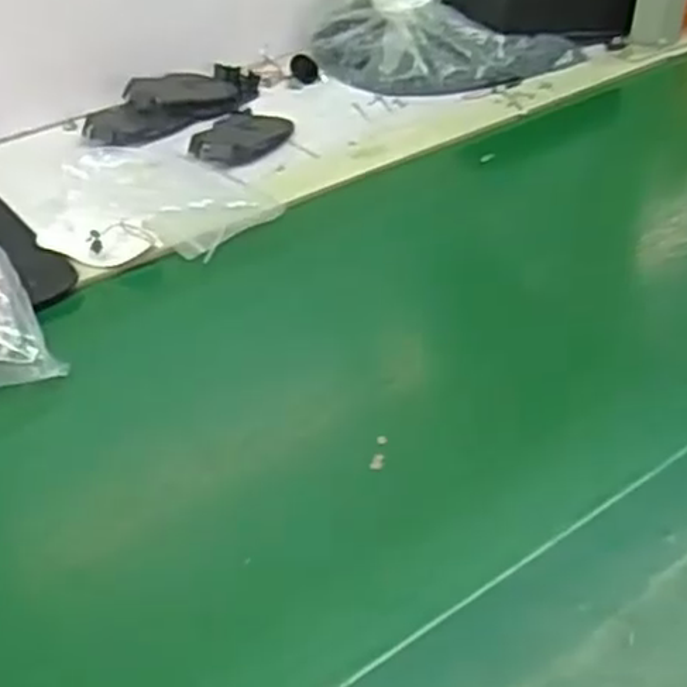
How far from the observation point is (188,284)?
0.718 m

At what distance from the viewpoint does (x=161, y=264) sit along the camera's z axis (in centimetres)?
71.4

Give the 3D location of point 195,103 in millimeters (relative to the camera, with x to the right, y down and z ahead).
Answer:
(-152, -242, 939)

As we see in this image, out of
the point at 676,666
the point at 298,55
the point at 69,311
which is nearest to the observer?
the point at 676,666

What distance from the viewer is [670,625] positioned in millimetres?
430

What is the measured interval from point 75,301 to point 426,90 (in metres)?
0.459

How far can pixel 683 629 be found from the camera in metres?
0.428

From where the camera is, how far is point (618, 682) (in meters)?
0.404

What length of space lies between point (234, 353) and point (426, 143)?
0.296 meters

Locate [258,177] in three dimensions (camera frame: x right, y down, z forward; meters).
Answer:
(-0.077, -0.148, 0.824)

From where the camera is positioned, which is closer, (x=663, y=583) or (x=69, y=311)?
(x=663, y=583)

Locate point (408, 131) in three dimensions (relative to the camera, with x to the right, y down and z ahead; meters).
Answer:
(0.062, -0.202, 0.889)

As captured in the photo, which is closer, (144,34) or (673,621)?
(673,621)

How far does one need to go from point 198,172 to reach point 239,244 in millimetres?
137

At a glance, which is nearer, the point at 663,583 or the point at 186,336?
the point at 663,583

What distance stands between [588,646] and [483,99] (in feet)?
2.139

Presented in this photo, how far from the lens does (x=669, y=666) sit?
411 millimetres

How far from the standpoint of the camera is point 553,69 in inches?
39.17

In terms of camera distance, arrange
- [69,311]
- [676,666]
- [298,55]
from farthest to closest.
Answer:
[298,55] → [69,311] → [676,666]

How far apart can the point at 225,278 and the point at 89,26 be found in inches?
16.27

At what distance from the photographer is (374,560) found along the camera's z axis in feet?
2.322

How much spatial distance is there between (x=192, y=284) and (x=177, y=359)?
2.40 inches

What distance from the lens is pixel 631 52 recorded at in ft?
3.392
